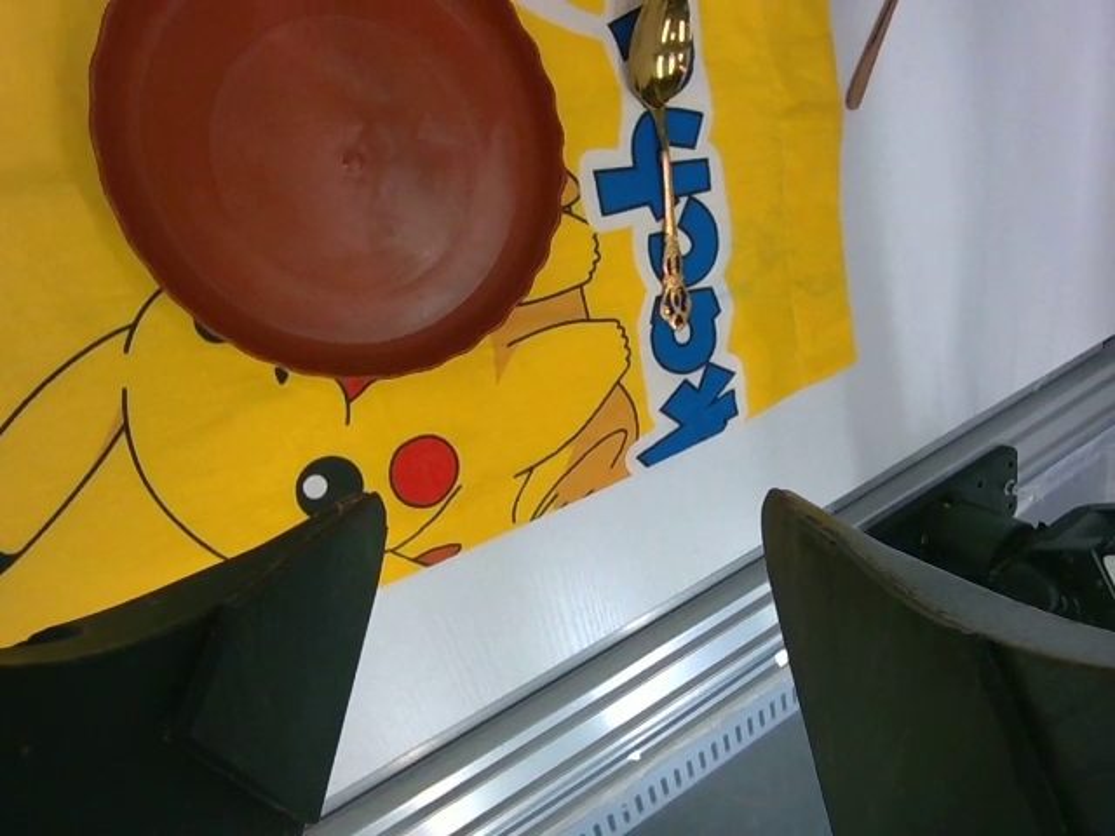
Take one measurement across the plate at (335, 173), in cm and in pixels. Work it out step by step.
Actual span ≈ 17.3 cm
Opposite edges: (105, 188), (561, 188)
Span in the image = 561 − 105 = 456 px
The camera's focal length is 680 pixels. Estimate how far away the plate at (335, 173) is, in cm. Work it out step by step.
Distance = focal length × actual span ÷ span in the image = 680 × 17.3 ÷ 456 = 25.8 cm
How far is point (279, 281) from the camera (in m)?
0.270
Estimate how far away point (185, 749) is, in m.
0.074
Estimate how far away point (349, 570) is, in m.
0.126
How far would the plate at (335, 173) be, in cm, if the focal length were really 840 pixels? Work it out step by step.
Distance = focal length × actual span ÷ span in the image = 840 × 17.3 ÷ 456 = 31.9 cm
